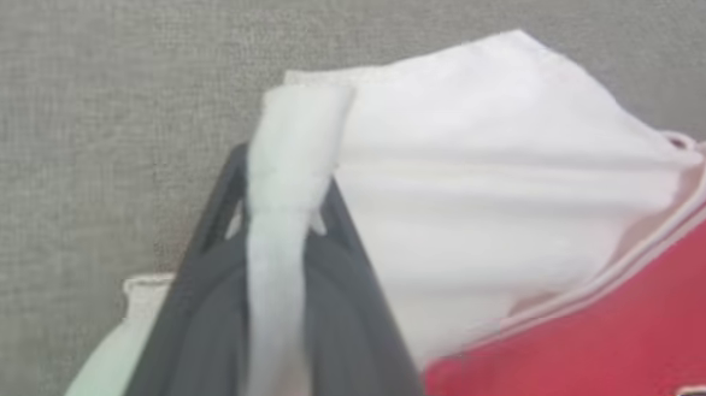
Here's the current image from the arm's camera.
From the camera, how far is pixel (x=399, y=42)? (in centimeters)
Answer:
I'd say 27.3 cm.
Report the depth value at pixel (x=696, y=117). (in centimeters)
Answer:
That's 30.7 cm.
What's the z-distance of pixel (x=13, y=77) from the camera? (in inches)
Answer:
I'd estimate 8.6 in.
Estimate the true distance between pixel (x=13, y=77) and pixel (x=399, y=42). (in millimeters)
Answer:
My estimate is 166 mm.
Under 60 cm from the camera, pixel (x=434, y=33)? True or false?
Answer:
true
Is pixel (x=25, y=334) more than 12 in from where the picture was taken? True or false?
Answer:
false
